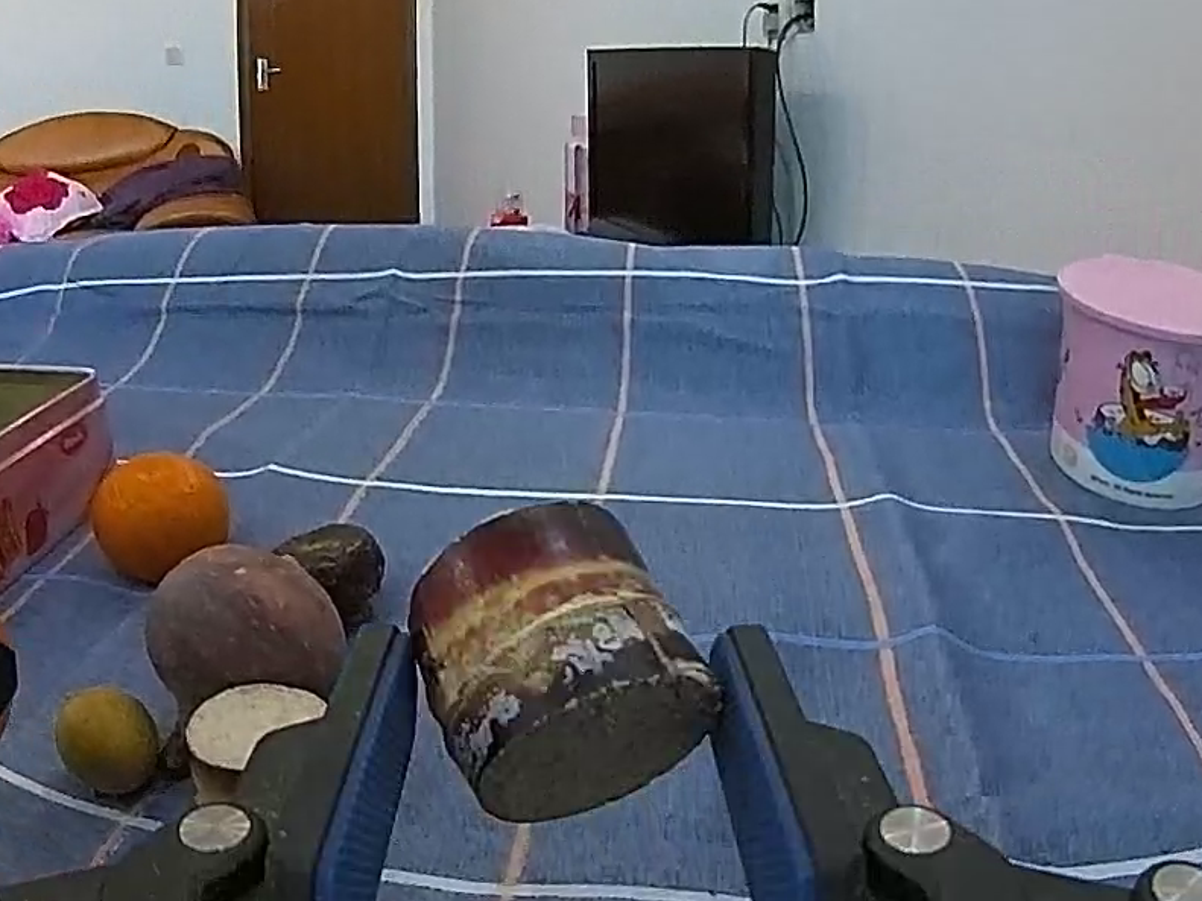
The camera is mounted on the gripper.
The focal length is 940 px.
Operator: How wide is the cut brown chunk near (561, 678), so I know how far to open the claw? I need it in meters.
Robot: 0.031 m
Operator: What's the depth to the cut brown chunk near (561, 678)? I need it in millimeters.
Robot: 100 mm
